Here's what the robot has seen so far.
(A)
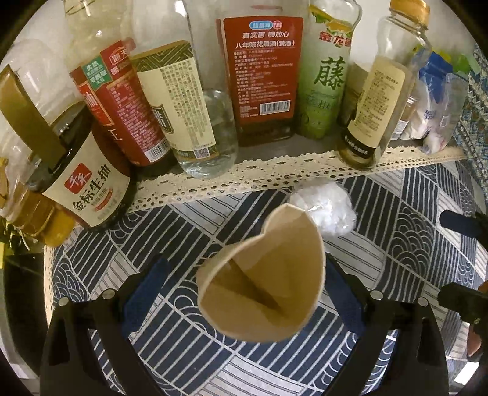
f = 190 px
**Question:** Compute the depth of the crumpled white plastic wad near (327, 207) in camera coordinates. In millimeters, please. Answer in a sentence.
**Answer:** The z-distance from the camera to the crumpled white plastic wad near (327, 207) is 125 mm.

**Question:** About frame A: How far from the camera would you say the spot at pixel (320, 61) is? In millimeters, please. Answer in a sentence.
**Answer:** The spot at pixel (320, 61) is at a depth of 123 mm.

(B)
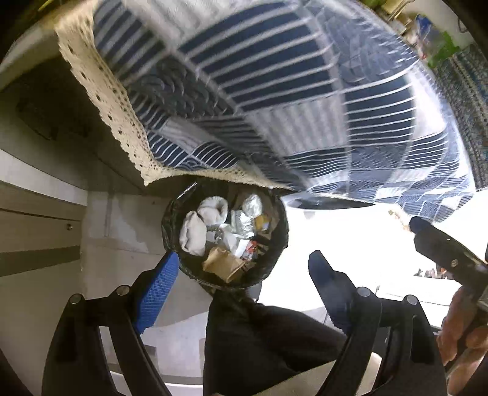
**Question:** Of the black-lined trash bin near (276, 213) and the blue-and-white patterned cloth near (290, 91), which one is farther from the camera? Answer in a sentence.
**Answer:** Out of the blue-and-white patterned cloth near (290, 91) and the black-lined trash bin near (276, 213), the one further from the camera is the black-lined trash bin.

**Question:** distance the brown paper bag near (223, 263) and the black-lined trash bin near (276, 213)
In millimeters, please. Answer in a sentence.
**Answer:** distance from the brown paper bag near (223, 263) to the black-lined trash bin near (276, 213) is roughly 160 mm

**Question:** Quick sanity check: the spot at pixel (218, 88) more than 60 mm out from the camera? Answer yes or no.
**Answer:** yes

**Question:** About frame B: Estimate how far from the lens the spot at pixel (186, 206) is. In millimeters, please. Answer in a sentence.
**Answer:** The camera is separated from the spot at pixel (186, 206) by 382 mm.

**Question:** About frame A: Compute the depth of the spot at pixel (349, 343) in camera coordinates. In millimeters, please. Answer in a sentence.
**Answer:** The photo places the spot at pixel (349, 343) at a depth of 113 mm.

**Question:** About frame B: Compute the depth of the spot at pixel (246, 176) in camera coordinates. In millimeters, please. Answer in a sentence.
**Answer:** From where the picture was taken, the spot at pixel (246, 176) is about 358 mm away.

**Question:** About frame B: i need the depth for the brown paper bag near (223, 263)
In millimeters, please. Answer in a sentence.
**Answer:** The range from the camera to the brown paper bag near (223, 263) is 388 mm.

